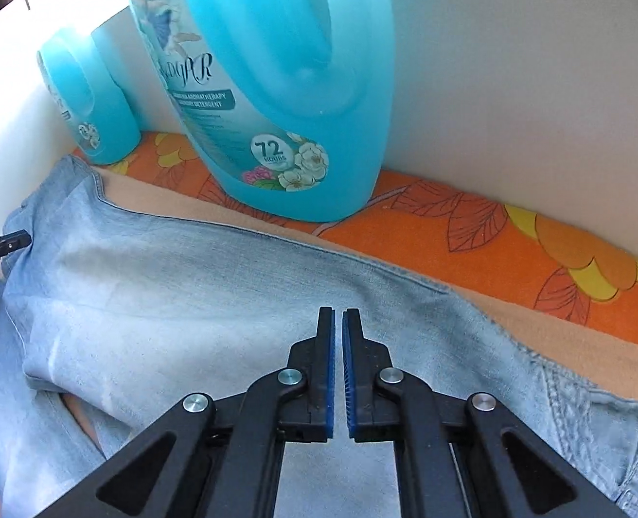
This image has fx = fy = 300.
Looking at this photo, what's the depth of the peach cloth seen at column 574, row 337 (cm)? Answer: approximately 12.5 centimetres
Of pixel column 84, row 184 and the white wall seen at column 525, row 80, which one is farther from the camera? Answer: pixel column 84, row 184
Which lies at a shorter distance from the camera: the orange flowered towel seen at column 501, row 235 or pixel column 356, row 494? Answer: pixel column 356, row 494
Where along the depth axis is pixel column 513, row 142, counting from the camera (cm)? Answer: approximately 13.9 centimetres
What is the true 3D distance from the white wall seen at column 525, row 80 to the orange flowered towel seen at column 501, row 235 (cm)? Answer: approximately 10.2 centimetres
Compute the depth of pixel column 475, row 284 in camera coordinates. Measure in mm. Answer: approximately 158 millimetres
